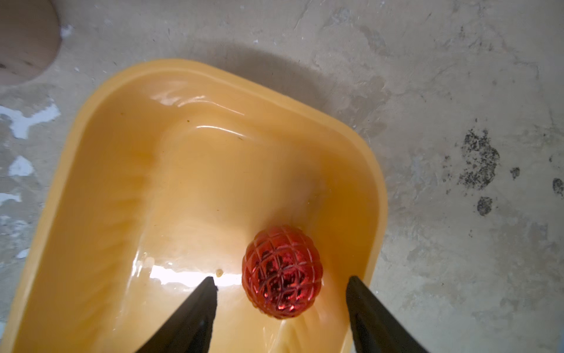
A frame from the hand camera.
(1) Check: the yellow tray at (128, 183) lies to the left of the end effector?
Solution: Yep.
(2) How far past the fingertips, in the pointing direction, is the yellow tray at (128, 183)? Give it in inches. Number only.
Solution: 1.8
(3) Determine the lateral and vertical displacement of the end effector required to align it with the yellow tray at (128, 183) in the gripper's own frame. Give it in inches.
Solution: 3.8 left, 1.1 up
